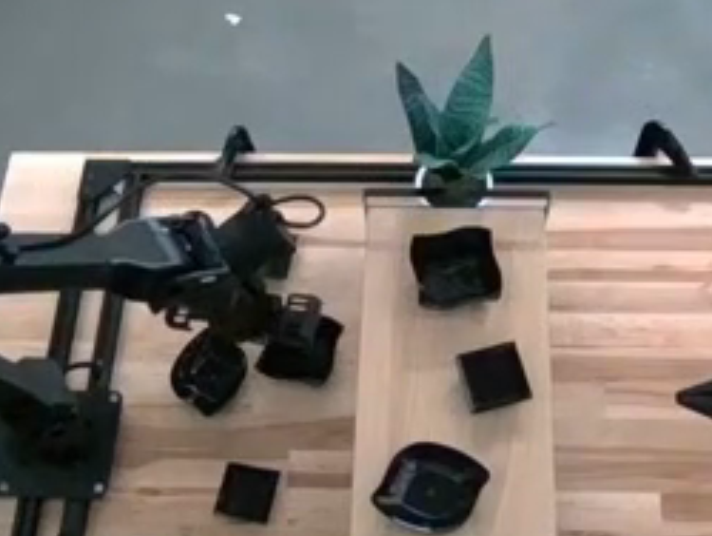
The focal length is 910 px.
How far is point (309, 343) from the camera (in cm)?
97.2
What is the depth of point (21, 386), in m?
0.873
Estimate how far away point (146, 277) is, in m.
0.817
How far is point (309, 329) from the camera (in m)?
0.971
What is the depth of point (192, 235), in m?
0.888
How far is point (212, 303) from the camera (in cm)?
91.6
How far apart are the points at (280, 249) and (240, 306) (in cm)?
9.0
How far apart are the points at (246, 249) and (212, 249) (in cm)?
3.4
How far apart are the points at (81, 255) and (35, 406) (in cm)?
20.4
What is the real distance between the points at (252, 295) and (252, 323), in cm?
3.3
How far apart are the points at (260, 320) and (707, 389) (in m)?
0.477
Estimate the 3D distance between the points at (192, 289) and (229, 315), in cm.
9.4
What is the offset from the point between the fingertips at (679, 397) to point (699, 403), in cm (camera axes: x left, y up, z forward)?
-1.6, -0.4, -1.2
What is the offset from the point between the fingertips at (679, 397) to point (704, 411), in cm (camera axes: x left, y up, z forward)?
-2.5, -1.4, -0.2
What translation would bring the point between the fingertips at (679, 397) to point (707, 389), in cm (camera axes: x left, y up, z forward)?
-2.6, 0.9, -0.8
